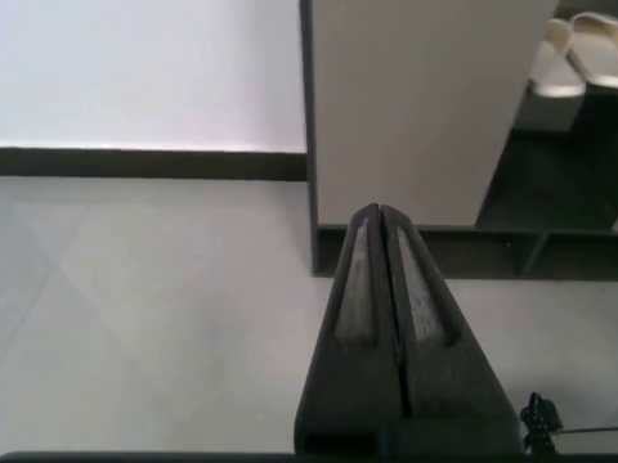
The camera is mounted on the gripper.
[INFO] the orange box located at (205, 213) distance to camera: Not in this picture.
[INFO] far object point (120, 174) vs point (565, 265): Point (120, 174).
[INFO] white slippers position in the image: (586, 52)
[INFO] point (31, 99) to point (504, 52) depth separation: 28.6 centimeters.
